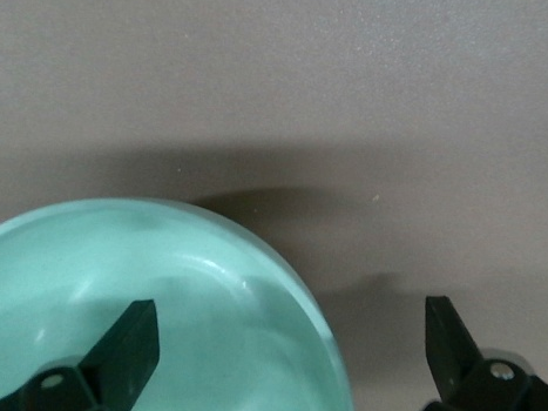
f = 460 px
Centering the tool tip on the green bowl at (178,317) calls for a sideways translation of 4 cm left.
